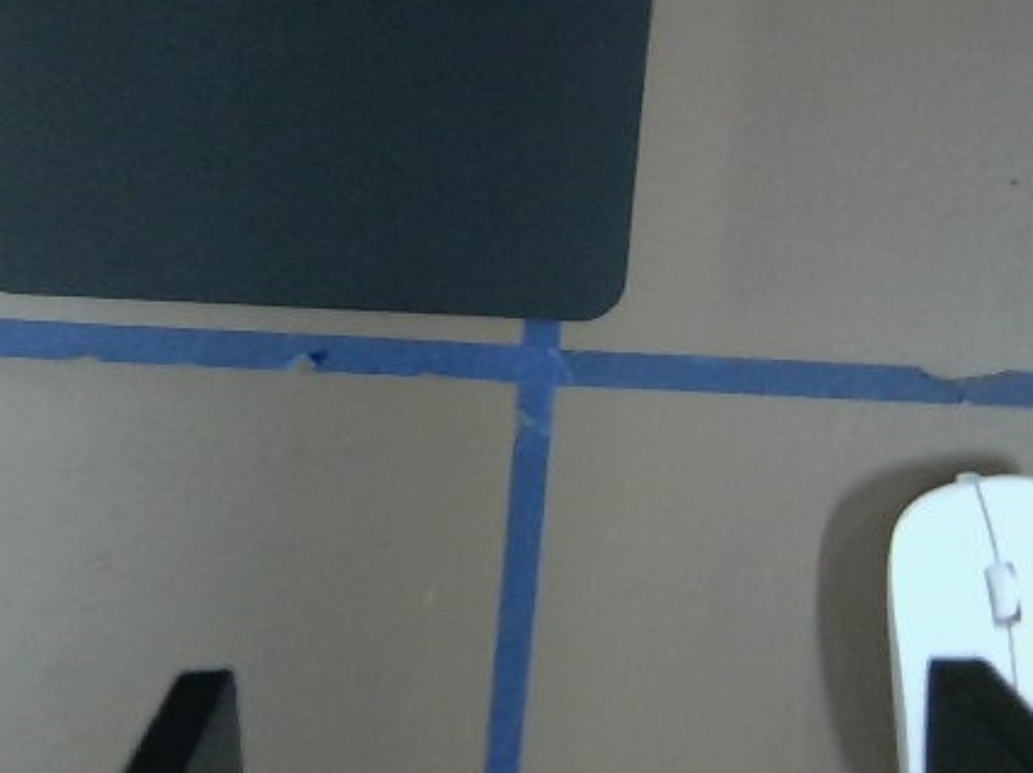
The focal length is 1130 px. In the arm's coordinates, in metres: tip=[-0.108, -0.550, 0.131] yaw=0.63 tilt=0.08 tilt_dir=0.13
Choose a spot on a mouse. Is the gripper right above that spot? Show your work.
Mouse: at (997, 572)
Going straight down, the gripper lands at: (504, 436)
Offset right in the picture ≈ 0.122 m
Offset up in the picture ≈ -0.036 m
Picture right, in the arm's axes = (cos(yaw), sin(yaw)) = (cos(0.63), sin(0.63)) = (0.808, 0.589)
Picture up, in the arm's axes = (-sin(yaw), cos(yaw)) = (-0.589, 0.808)
Move = offset right · picture right + offset up · picture up = 0.122 · (0.808, 0.589) + (-0.036) · (-0.589, 0.808) = (0.120, 0.043) m
New position = tip + move = (-0.108, -0.550) + (0.120, 0.043) = (0.012, -0.507) m
Distance to move = √(0.120² + 0.043²) = 0.127 m
Lined up (within 0.02 m)? 0.127 ≥ 0.02, so no
